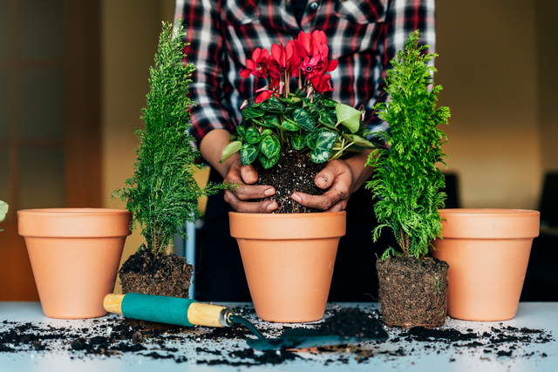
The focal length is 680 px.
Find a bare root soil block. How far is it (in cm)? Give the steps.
Position in the image: (412, 291)
Edges: (387, 259), (439, 325)
Size in pixels = √((439 − 387)² + (325 − 259)²) = 84 px
True size ≈ 10.7 cm
Depth = focal length × true size / size in pixels = 680 × 10.7 / 84 = 86.6 cm
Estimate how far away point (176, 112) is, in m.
0.905
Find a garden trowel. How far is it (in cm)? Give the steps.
Position in the image: (221, 320)
Edges: (103, 301), (385, 338)
Size in pixels = √((385 − 103)² + (338 − 301)²) = 284 px
True size ≈ 34.2 cm
Depth = focal length × true size / size in pixels = 680 × 34.2 / 284 = 81.9 cm
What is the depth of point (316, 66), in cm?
93.0
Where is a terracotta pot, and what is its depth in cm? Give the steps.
Position in the image: (289, 261)
Edges: (282, 214), (296, 321)
Size in pixels = √((296 − 282)² + (321 − 214)²) = 108 px
True size ≈ 14.1 cm
Depth = focal length × true size / size in pixels = 680 × 14.1 / 108 = 88.8 cm
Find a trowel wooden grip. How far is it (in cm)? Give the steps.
Position in the image: (167, 310)
Edges: (103, 301), (227, 317)
Size in pixels = √((227 − 103)² + (317 − 301)²) = 125 px
True size ≈ 15.2 cm
Depth = focal length × true size / size in pixels = 680 × 15.2 / 125 = 82.7 cm
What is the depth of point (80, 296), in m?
0.923
